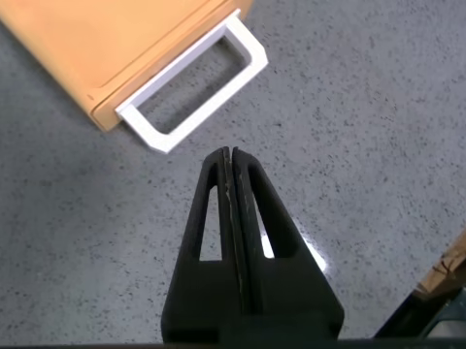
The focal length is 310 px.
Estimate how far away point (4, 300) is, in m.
0.294
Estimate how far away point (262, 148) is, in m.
0.337
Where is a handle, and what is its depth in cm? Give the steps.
Position in the image: (230, 29)
Edges: (138, 133), (254, 37)
Size in pixels = sqrt((254 - 138)^2 + (133 - 37)^2) = 151 px
True size: about 14.4 cm
Distance = focal length * true size / size in pixels = 310 * 14.4 / 151 = 29.6 cm
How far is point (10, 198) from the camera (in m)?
0.303
